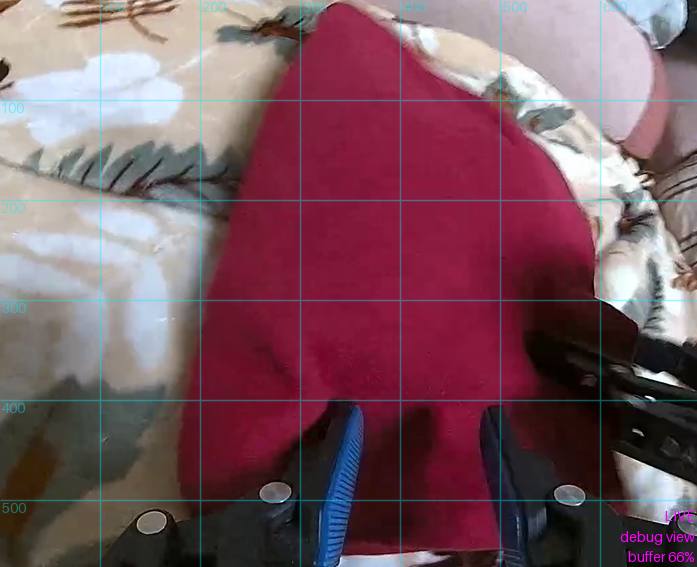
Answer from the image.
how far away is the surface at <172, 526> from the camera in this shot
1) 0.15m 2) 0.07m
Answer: 2
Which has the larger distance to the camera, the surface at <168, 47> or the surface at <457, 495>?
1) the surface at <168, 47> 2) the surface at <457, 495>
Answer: 1
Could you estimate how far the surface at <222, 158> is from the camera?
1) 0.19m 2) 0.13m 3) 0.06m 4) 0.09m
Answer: 1
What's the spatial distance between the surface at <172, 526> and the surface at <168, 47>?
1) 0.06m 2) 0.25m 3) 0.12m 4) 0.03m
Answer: 2
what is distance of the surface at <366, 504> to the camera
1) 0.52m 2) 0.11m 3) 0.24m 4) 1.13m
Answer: 2
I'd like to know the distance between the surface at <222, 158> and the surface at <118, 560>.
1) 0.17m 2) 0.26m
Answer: 1
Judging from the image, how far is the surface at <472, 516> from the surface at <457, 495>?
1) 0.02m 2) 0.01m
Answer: 2
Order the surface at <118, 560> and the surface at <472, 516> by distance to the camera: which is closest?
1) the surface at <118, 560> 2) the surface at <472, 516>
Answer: 1
